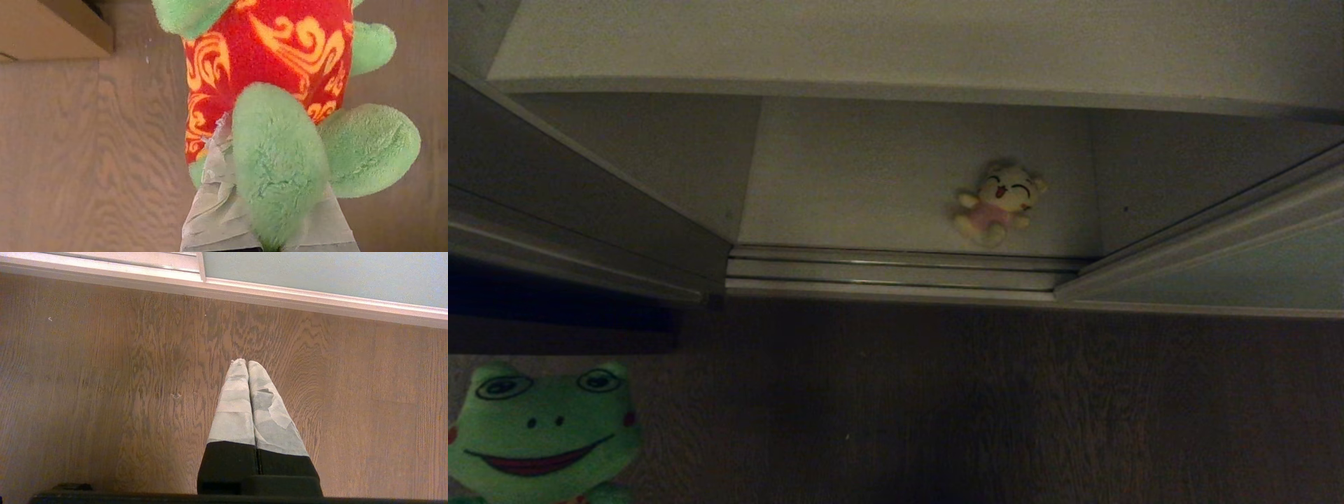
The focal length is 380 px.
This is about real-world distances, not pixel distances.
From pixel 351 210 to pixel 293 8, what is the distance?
51.2 cm

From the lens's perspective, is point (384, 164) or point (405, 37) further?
point (405, 37)

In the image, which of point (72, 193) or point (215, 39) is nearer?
point (215, 39)

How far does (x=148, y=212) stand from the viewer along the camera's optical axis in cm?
57.6

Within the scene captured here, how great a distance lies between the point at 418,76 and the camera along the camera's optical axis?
1.904 ft

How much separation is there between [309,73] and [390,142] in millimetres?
36

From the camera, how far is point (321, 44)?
0.394 feet

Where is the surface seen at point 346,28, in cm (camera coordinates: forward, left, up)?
(12.6, -4.0, 3.2)

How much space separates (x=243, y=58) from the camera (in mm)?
119

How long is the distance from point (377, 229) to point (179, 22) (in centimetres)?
54.3

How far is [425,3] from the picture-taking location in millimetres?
587

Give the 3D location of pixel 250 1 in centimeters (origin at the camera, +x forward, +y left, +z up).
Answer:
(11.7, -0.8, 3.8)

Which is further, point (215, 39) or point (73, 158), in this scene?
point (73, 158)

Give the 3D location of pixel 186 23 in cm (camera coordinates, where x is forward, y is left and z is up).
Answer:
(12.1, 1.2, 3.3)

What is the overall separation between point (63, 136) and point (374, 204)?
49.0cm

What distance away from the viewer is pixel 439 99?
57.7 centimetres

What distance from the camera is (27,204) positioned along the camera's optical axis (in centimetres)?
58.3

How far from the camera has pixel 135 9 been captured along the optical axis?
0.60 meters

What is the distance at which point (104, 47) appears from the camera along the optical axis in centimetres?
54.3

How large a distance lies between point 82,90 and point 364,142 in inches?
21.31

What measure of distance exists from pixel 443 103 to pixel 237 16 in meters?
0.56
